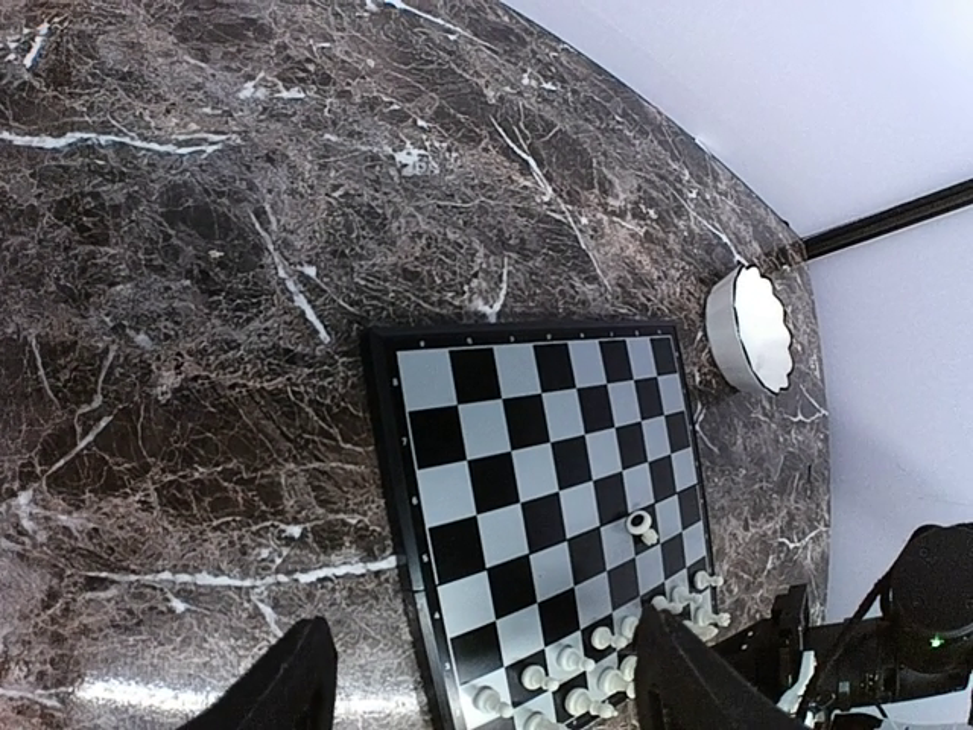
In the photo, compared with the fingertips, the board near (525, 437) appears higher.
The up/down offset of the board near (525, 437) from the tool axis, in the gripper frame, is 8.0 cm down.
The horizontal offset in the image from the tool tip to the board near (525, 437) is 2.8 cm to the right.
